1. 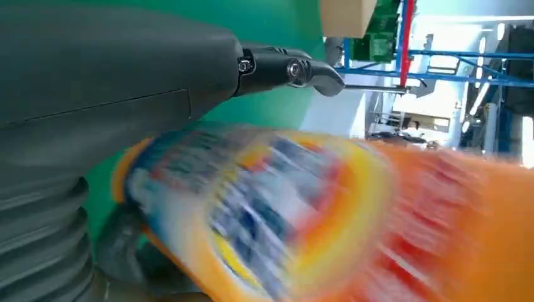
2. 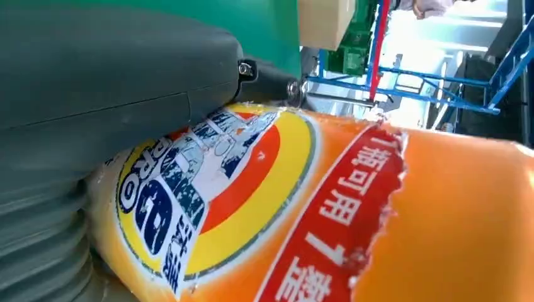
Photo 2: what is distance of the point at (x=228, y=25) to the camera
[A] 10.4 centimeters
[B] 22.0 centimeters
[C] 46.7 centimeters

C

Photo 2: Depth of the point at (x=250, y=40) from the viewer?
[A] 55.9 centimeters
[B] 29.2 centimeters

A

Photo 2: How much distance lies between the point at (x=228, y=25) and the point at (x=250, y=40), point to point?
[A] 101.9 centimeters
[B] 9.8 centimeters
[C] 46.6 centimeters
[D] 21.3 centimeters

B

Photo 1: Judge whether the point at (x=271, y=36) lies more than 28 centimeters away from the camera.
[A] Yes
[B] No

A

